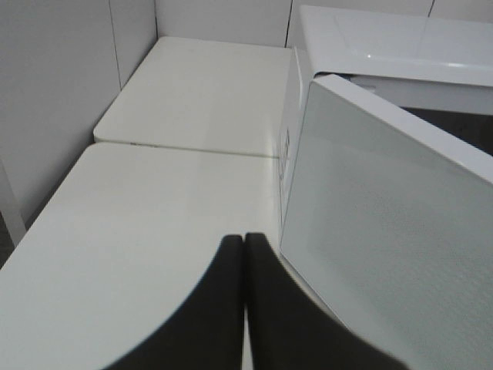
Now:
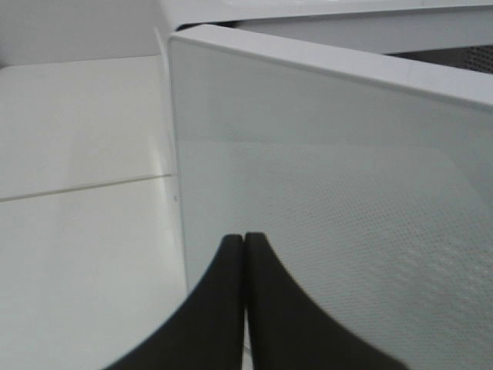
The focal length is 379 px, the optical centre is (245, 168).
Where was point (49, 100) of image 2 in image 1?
[194, 74]
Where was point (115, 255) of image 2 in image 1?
[231, 206]
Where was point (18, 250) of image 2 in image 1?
[169, 185]
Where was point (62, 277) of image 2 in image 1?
[195, 210]
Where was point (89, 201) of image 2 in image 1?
[217, 163]
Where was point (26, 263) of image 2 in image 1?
[173, 195]
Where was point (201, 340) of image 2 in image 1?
on the gripper
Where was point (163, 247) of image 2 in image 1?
[265, 210]
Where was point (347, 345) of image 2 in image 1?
on the gripper
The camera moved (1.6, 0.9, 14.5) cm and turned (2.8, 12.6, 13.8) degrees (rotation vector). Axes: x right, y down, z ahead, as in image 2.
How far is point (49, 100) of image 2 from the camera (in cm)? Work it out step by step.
In image 1: (194, 74)
Lens distortion: small
Corrected for the turn = (194, 74) rotated by (-2.8, -12.6, -13.8) degrees = (86, 114)
Disparity in x = 86 - 49 = 37 px
Pixels from centre = 86 - 245 = -159 px
Depth = (focal length * move right - pixels from centre * move ahead) / disparity = (379 * 1.6 - (-159) * 14.5) / 37 = (606.4 - (-2305.5)) / 37 = 2911.9 / 37 = 78.7 cm
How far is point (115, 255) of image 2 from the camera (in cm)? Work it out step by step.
In image 1: (231, 206)
Lens distortion: small
Corrected for the turn = (231, 206) rotated by (-2.8, -12.6, -13.8) degrees = (158, 239)
Disparity in x = 158 - 115 = 43 px
Pixels from centre = 158 - 245 = -87 px
Depth = (focal length * move right - pixels from centre * move ahead) / disparity = (379 * 1.6 - (-87) * 14.5) / 43 = (606.4 - (-1261.5)) / 43 = 1867.9 / 43 = 43.4 cm
